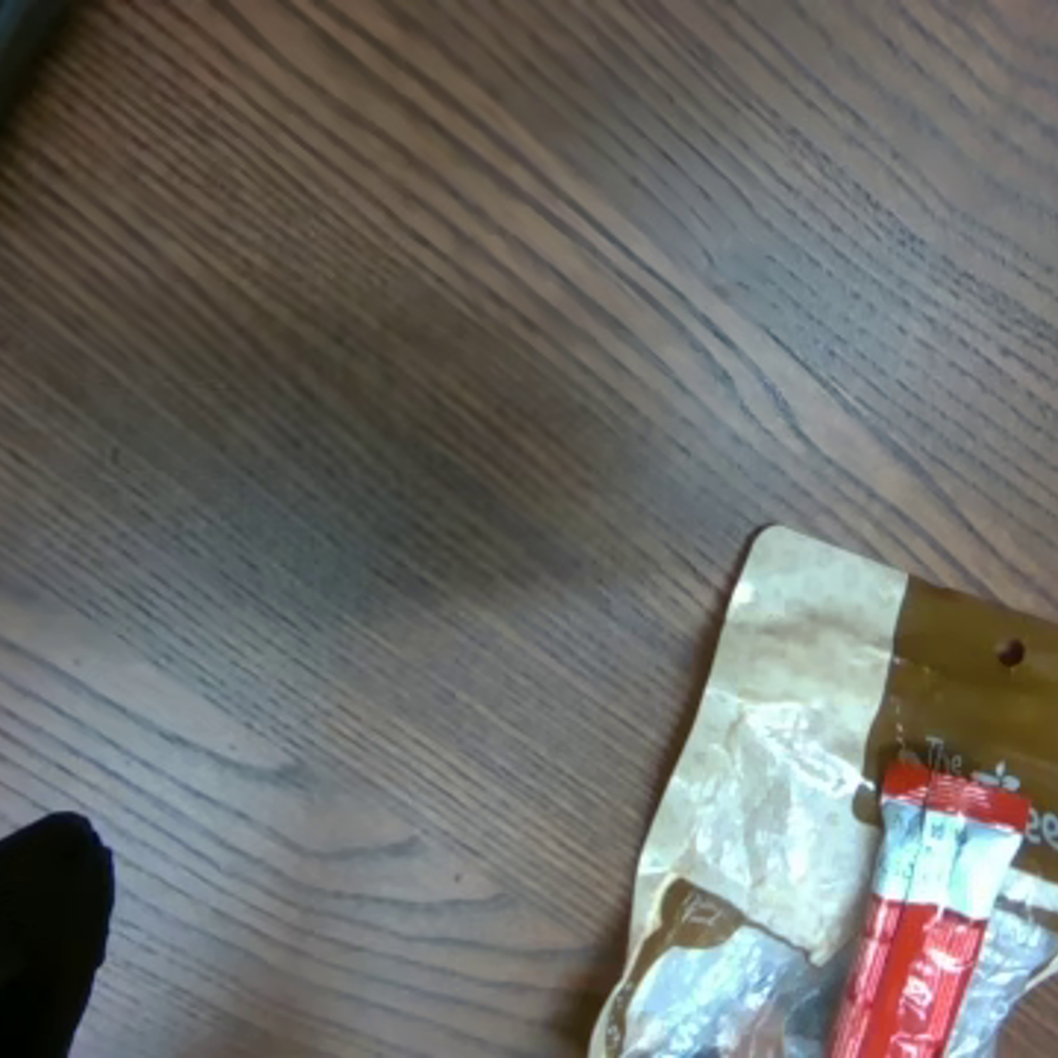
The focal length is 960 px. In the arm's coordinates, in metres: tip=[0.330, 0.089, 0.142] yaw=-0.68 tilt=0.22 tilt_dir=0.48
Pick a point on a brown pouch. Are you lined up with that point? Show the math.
Brown pouch: pixel (874, 665)
Going straight down, the gripper lands at: (543, 515)
Offset right in the picture: about 0.085 m
Offset up in the picture: about -0.039 m
Picture right, in the arm's axes = (cos(yaw), sin(yaw)) = (cos(-0.68), sin(-0.68)) = (0.778, -0.629)
Picture up, in the arm's axes = (-sin(yaw), cos(yaw)) = (0.629, 0.778)
Move = offset right * picture right + offset up * picture up = 0.085 * (0.778, -0.629) + (-0.039) * (0.629, 0.778) = (0.042, -0.084) m
New position = tip + move = (0.330, 0.089) + (0.042, -0.084) = (0.372, 0.005) m
Length of the move = sqrt(0.042^2 + (-0.084)^2) = 0.094 m
Lined up (within 0.02 m)? 0.094 >= 0.02, so no
